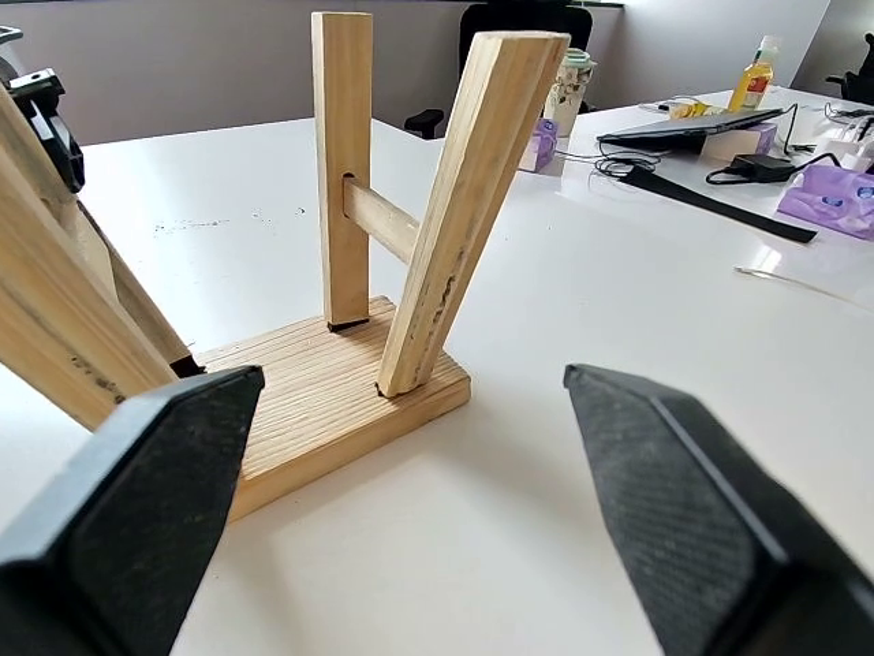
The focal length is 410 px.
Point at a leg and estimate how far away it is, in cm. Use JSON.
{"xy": [511, 67], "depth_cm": 14.8}
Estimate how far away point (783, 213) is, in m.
0.61
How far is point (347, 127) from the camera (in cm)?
24.7
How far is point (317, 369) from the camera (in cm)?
29.6
